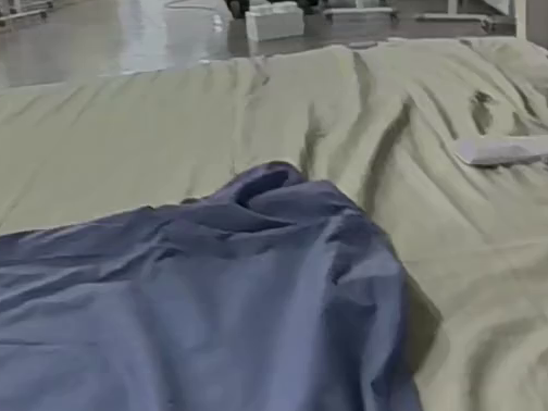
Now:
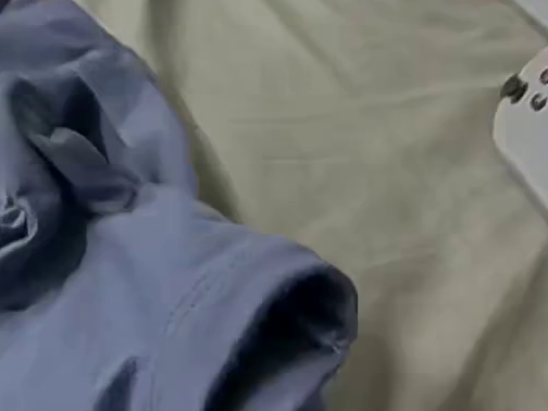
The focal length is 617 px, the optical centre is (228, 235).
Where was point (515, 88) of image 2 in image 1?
out of view
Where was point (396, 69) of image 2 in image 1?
[515, 230]
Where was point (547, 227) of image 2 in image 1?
out of view
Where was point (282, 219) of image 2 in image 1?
[447, 300]
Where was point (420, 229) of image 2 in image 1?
[518, 308]
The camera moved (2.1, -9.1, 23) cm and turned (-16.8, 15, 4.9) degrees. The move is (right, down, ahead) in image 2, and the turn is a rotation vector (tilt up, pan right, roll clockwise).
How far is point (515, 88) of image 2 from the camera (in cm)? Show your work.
In image 1: out of view, so can't triangulate
Depth by eye ≈ 26.7 cm
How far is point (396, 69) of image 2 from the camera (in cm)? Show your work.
In image 1: (515, 230)
Lens distortion: too large to triangulate
Depth by eye ≈ 31.9 cm
